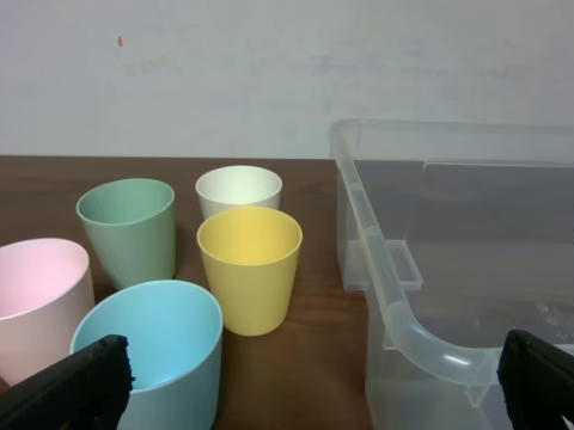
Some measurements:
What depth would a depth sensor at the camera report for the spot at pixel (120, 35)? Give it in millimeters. 515 mm
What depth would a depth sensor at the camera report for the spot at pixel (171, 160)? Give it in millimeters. 598 mm
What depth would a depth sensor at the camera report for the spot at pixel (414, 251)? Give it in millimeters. 411 mm
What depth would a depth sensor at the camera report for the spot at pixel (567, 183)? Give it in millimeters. 389 mm
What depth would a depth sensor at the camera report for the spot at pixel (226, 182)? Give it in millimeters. 380 mm
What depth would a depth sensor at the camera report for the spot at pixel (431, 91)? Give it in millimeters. 550 mm
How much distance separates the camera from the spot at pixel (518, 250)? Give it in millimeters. 412 mm
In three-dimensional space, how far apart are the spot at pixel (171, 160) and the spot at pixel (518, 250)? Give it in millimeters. 483 mm
